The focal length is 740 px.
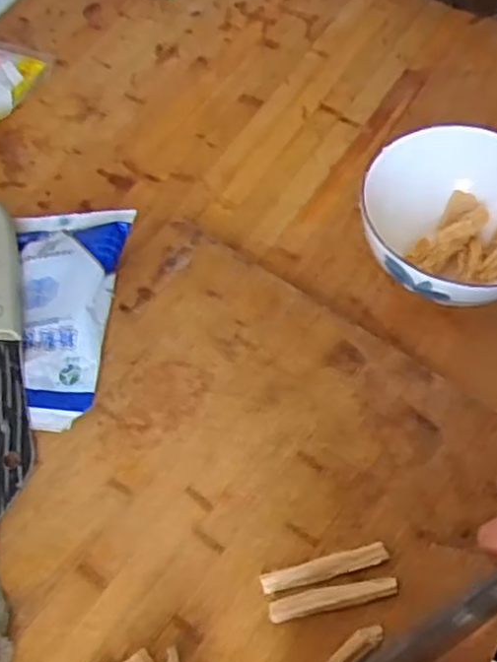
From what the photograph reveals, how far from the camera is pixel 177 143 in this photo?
2.078 feet

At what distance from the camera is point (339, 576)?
0.427 meters

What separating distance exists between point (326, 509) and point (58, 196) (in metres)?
0.339

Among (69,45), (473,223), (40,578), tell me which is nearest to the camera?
(40,578)

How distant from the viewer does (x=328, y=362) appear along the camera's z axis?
0.501 m

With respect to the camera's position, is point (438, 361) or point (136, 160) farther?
point (136, 160)

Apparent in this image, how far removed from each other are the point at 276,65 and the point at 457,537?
1.477 feet

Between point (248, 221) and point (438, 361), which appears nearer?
point (438, 361)

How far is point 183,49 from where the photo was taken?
0.696m

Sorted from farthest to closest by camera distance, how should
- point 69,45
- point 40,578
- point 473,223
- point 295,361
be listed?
1. point 69,45
2. point 473,223
3. point 295,361
4. point 40,578

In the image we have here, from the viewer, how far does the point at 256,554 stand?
43.8cm

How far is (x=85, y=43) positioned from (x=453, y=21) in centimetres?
34.8

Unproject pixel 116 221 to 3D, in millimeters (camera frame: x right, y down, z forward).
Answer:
(-96, -80, 541)

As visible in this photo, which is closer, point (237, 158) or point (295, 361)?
point (295, 361)

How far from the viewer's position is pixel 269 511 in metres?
0.450

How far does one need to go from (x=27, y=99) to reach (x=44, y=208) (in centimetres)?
12.5

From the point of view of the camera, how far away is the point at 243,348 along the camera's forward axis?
0.507 meters

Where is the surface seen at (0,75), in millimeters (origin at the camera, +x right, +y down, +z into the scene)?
(-221, -227, 663)

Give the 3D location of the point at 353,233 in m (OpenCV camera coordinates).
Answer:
(0.082, -0.075, 0.580)

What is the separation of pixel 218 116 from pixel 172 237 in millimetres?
151

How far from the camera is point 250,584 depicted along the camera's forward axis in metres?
0.429

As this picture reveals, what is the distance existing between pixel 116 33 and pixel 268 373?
1.315ft

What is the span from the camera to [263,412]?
483mm
